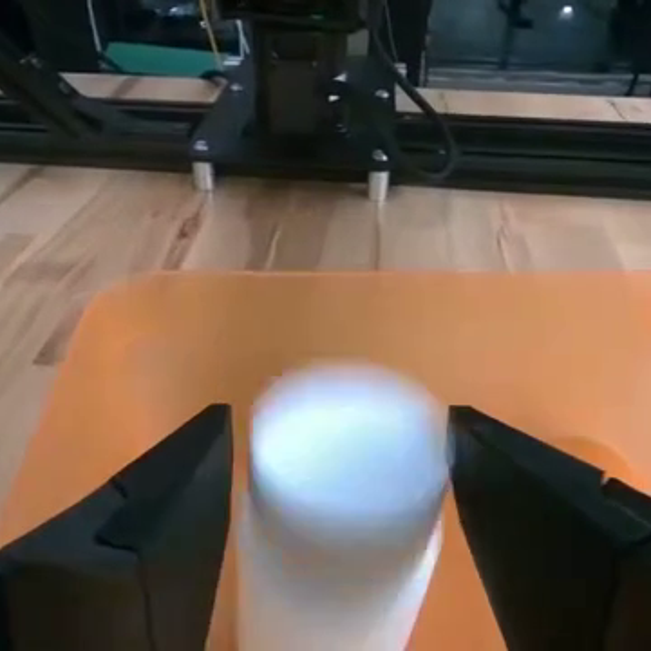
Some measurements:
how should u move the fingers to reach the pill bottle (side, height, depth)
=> Left: 0.1 inches, down: 0.1 inches, back: 0.5 inches
